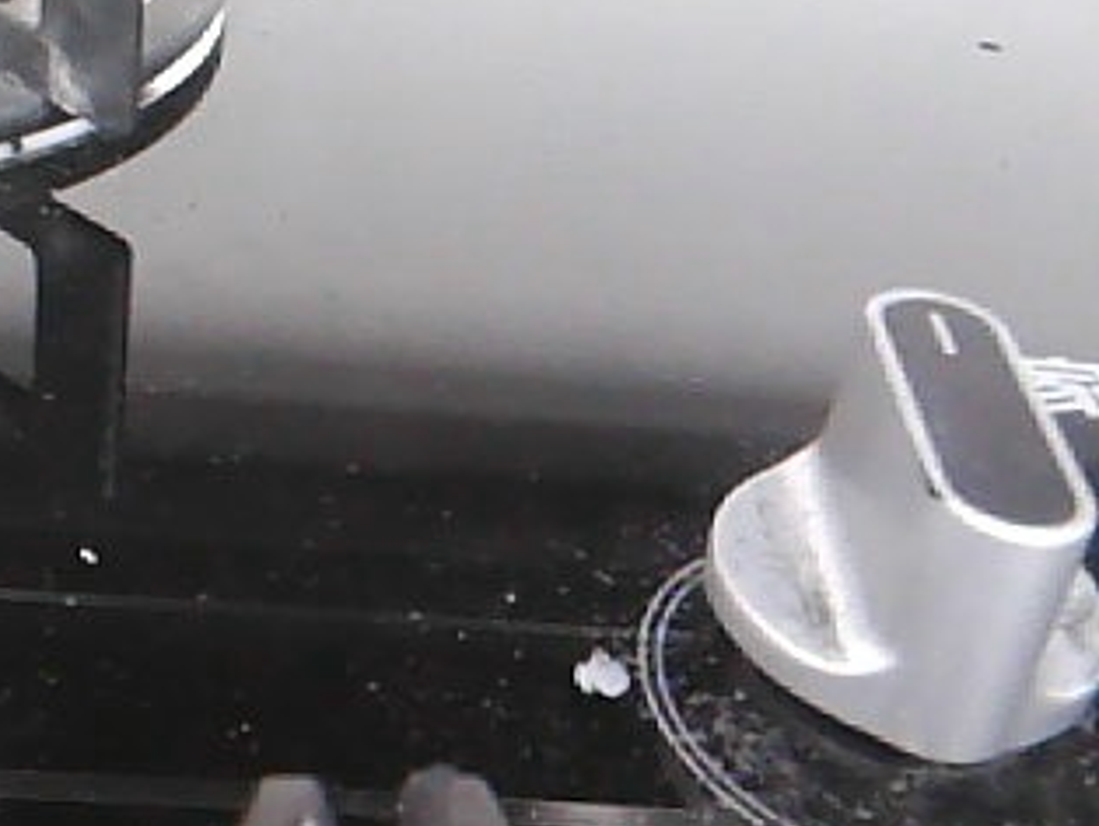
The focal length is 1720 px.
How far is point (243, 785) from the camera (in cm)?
17.5
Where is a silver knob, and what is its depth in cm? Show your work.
Pixel: (901, 572)
Edge pixels: (826, 713), (1044, 413)
Span in pixels = √((1044 − 826)² + (713 − 413)²) = 371 px
True span ≈ 3.7 cm
Distance = focal length × true span ÷ span in pixels = 1720 × 3.7 ÷ 371 = 17.2 cm
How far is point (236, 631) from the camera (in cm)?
19.4
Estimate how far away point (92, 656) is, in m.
0.19
